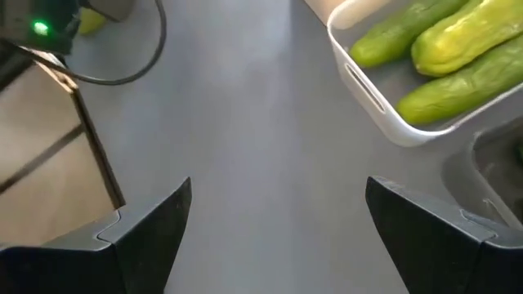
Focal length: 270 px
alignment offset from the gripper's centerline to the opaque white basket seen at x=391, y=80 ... 5.2 inches to the right; 0.9 inches up.
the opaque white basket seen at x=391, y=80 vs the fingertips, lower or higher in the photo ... Higher.
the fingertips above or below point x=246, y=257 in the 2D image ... Above.
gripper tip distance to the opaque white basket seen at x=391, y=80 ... 9.5 inches.
